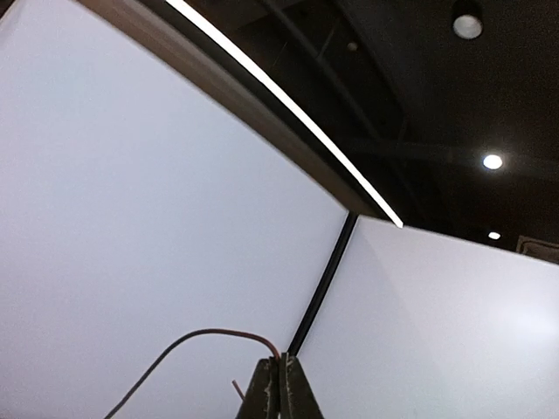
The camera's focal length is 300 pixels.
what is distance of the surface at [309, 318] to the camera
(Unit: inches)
roughly 41.7in
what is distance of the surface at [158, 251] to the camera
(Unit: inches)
roughly 25.9in
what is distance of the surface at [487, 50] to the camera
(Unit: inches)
roughly 64.8in
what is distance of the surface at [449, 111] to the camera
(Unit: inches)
roughly 95.4in
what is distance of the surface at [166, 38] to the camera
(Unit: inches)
roughly 55.8in
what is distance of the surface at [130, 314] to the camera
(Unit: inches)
roughly 24.6in
